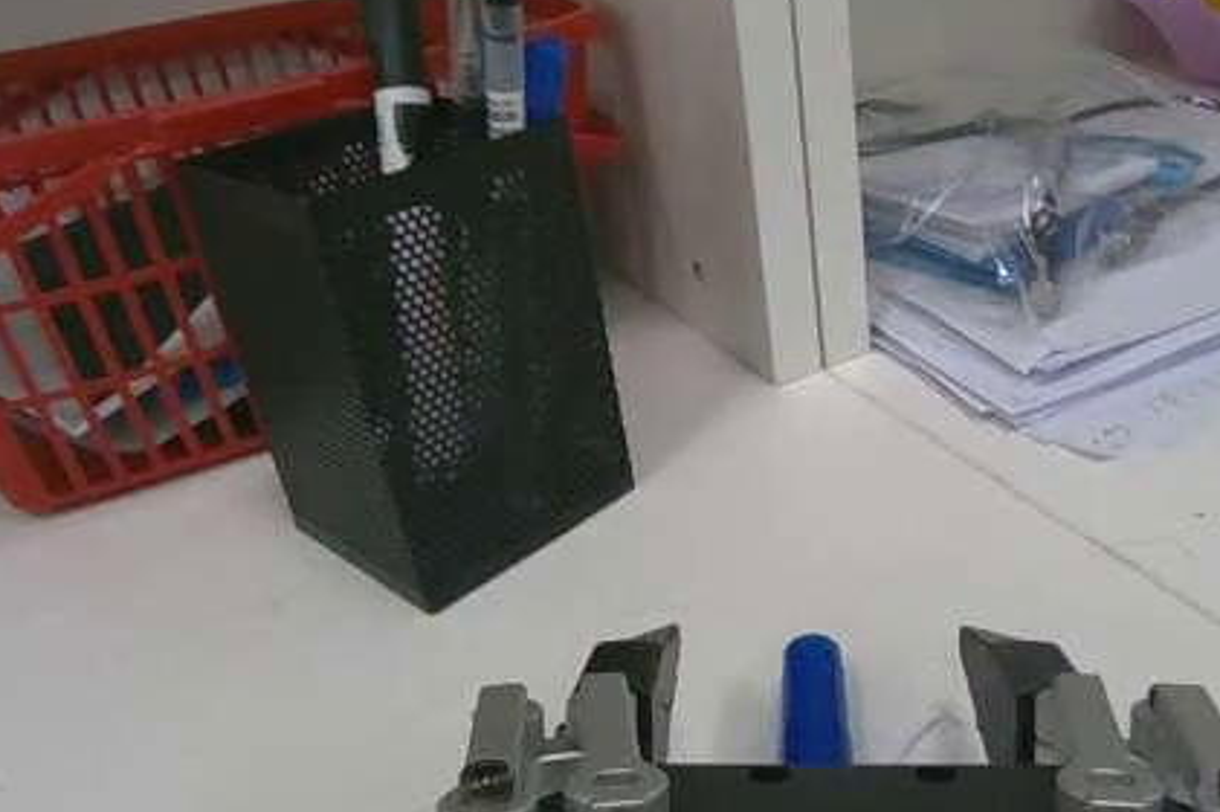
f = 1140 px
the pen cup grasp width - 3.7 in
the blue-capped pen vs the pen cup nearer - the blue-capped pen
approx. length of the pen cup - 5.1 in
